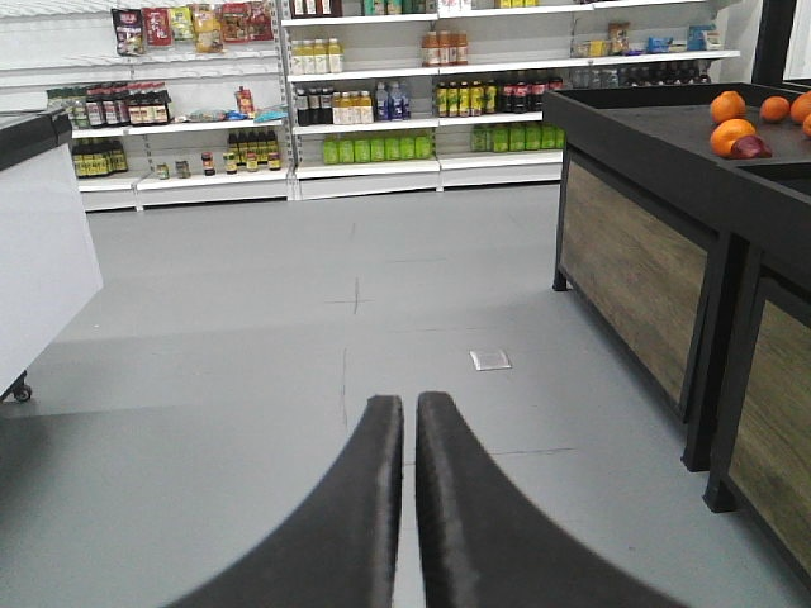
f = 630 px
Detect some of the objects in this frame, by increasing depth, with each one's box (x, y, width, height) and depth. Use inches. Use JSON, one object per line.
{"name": "orange fruit", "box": [710, 119, 47, 39], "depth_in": 55.9}
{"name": "white checkout counter", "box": [0, 113, 101, 287], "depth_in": 61.8}
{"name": "orange fruit", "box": [710, 90, 36, 34], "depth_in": 70.4}
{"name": "orange fruit", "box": [791, 92, 20, 32], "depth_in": 71.3}
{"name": "orange fruit", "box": [759, 96, 32, 27], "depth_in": 72.8}
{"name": "snack bag", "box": [112, 9, 34, 47], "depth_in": 148.7}
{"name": "snack bag", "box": [190, 4, 33, 49], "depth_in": 149.7}
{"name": "snack bag", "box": [142, 8, 30, 39], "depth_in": 150.5}
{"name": "white store shelf", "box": [293, 118, 147, 18], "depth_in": 151.5}
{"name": "white store shelf", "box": [438, 111, 104, 16], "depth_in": 153.1}
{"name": "white store shelf", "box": [136, 167, 152, 26], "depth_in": 153.3}
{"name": "white store shelf", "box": [295, 160, 145, 20], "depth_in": 155.9}

